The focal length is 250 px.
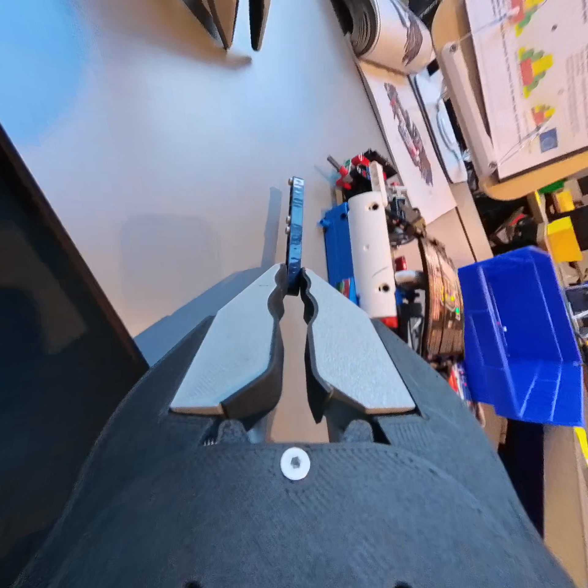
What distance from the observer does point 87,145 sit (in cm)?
11.7

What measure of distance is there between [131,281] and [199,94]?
13.4cm

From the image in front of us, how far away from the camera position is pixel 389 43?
0.32m

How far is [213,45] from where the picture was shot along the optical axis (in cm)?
17.8

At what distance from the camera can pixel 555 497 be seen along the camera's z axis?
0.30 meters

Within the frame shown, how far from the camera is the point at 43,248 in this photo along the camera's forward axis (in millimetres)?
101

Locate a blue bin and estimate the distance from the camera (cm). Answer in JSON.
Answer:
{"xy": [522, 337], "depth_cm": 50.6}

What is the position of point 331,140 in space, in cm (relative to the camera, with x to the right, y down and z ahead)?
(3.8, -15.7, 25.3)

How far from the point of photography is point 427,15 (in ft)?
1.50

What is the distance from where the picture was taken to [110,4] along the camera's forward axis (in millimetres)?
137

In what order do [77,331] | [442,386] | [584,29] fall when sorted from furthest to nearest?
[584,29] > [77,331] > [442,386]

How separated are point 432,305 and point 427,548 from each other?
146 mm

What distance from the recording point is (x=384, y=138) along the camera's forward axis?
1.105ft

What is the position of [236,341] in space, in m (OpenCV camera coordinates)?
(-0.020, 0.016, 0.084)

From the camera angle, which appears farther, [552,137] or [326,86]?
[552,137]

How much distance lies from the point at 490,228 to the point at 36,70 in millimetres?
2300

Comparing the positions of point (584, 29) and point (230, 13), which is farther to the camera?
point (584, 29)

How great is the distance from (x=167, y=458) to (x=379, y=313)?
150mm

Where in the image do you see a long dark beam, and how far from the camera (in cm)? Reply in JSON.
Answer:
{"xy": [295, 234], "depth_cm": 15.8}

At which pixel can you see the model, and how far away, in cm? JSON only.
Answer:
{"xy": [366, 242], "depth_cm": 18.5}
